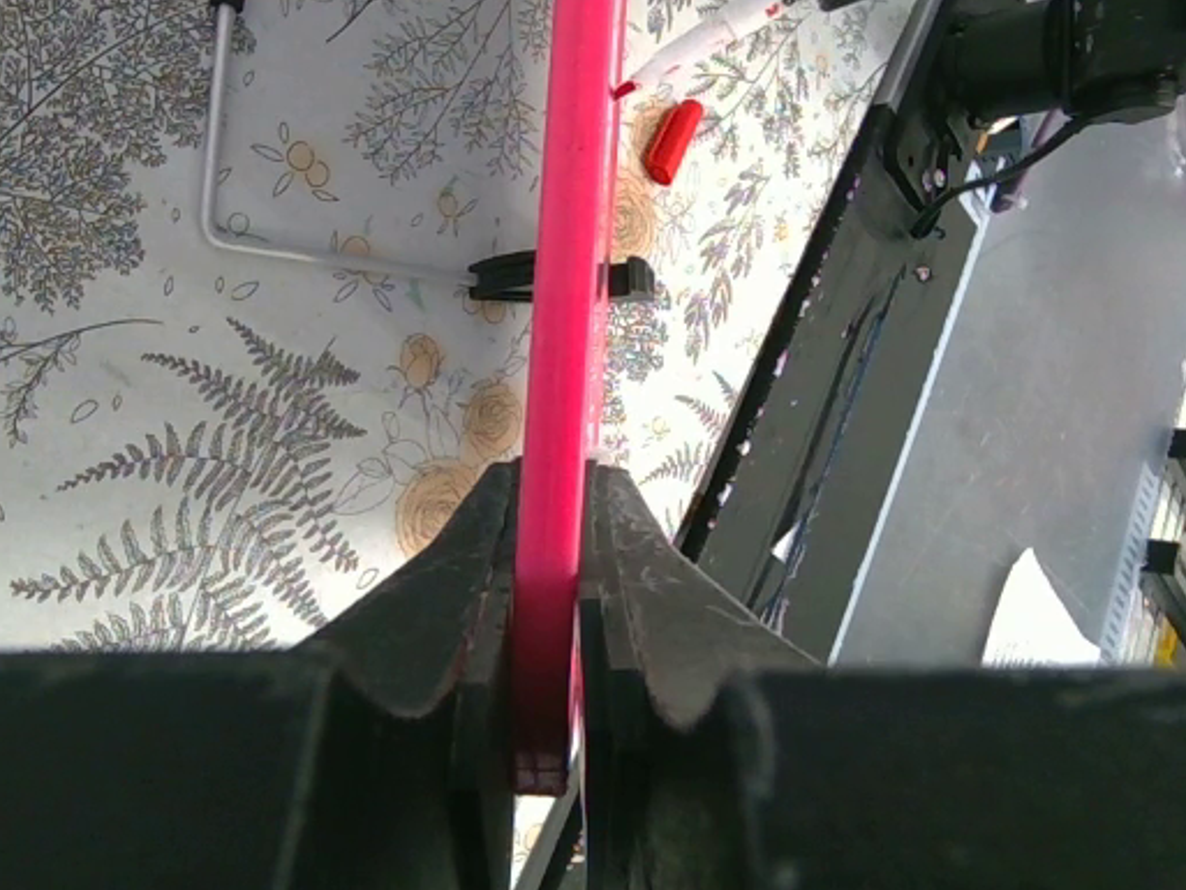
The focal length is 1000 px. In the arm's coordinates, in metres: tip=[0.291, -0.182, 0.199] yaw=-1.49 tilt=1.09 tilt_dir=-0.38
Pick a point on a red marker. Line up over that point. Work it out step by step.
Red marker: pixel (683, 121)
Going straight down, the gripper lands at: (150, 449)
Offset right in the image ≈ 0.219 m
Offset up in the image ≈ 0.139 m
Image right, in the arm's axes = (cos(yaw), sin(yaw)) = (cos(-1.49), sin(-1.49)) = (0.081, -0.997)
Image up, in the arm's axes = (-sin(yaw), cos(yaw)) = (0.997, 0.081)
Move = offset right × image right + offset up × image up = 0.219 × (0.081, -0.997) + 0.139 × (0.997, 0.081) = (0.156, -0.207) m
New position = tip + move = (0.291, -0.182) + (0.156, -0.207) = (0.447, -0.389) m
Distance to move = √(0.156² + (-0.207)²) = 0.259 m
Lined up before moving (within 0.02 m)? 0.259 ≥ 0.02, so no
